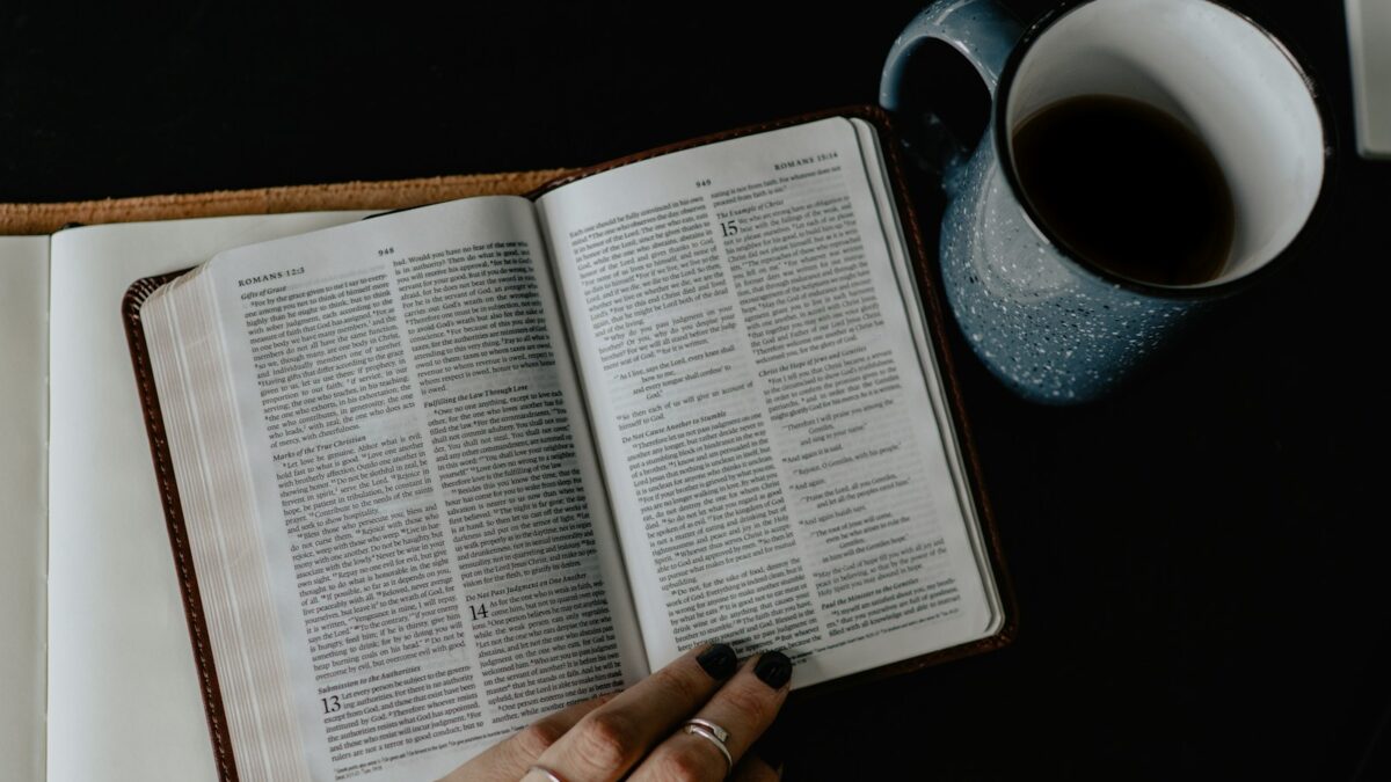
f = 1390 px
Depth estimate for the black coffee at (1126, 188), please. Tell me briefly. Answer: The black coffee at (1126, 188) is at a depth of 369 millimetres.
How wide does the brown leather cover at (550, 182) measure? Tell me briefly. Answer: The brown leather cover at (550, 182) has a width of 230 millimetres.
